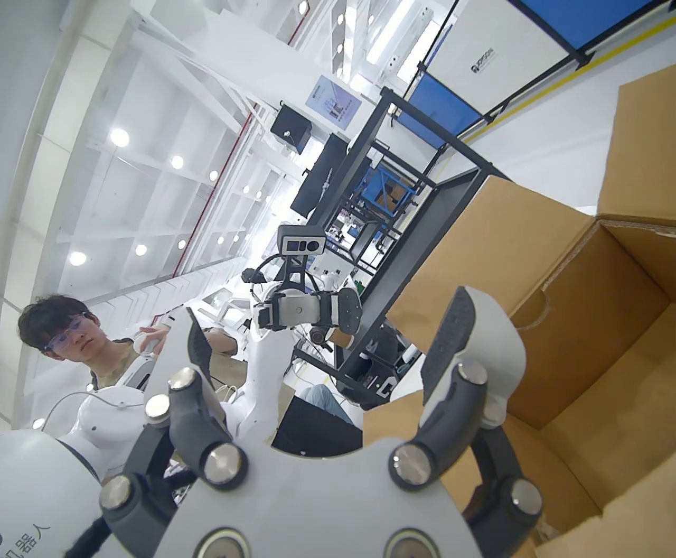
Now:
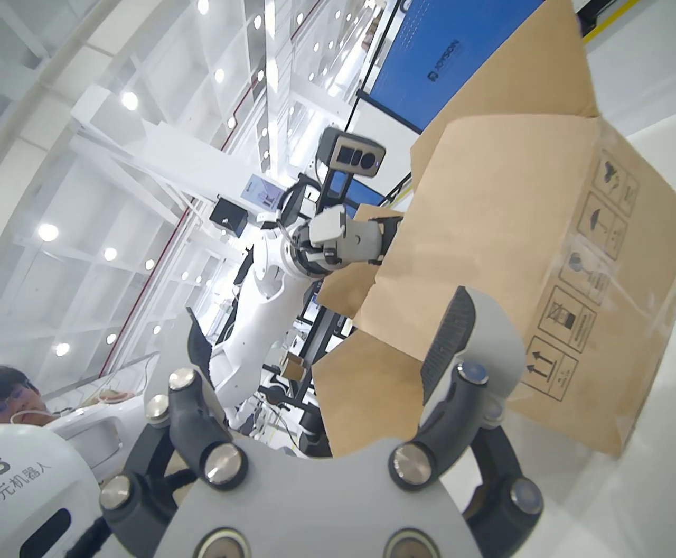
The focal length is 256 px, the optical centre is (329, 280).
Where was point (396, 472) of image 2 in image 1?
on the gripper
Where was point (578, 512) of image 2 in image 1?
out of view
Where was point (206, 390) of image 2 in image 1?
on the gripper
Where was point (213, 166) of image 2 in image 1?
[277, 67]
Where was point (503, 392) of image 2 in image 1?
on the gripper
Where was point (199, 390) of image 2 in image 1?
on the gripper
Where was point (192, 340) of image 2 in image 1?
on the gripper
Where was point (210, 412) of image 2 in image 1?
on the gripper
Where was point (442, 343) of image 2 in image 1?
on the gripper
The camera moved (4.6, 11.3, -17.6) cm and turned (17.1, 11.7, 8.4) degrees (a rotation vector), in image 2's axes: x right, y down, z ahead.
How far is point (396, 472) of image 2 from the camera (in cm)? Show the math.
In image 1: it moves with the camera, so can't triangulate
Depth ≈ 5.3 cm
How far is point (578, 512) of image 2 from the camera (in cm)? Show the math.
In image 1: out of view, so can't triangulate
Depth ≈ 19.4 cm
